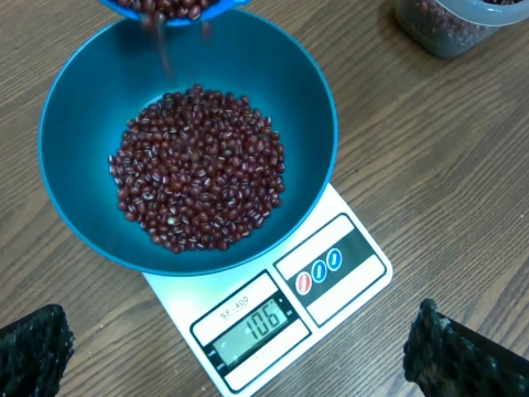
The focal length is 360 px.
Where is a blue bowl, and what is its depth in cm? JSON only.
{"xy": [251, 62], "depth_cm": 25.0}
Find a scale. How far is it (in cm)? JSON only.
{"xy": [255, 312], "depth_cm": 25.3}
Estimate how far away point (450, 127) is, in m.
0.32
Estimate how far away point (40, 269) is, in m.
0.28
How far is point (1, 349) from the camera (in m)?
0.07
